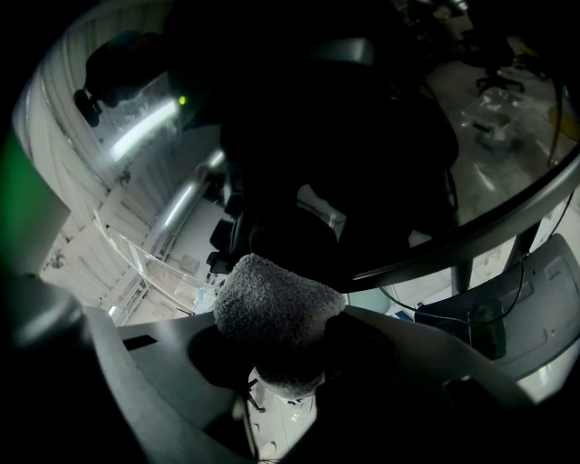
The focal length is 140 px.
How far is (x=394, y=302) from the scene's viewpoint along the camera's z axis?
0.371m

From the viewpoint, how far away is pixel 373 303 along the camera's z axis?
0.417 m

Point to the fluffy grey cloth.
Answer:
(273, 304)

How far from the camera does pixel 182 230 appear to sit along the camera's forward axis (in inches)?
156.20

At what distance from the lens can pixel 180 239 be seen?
3.880m
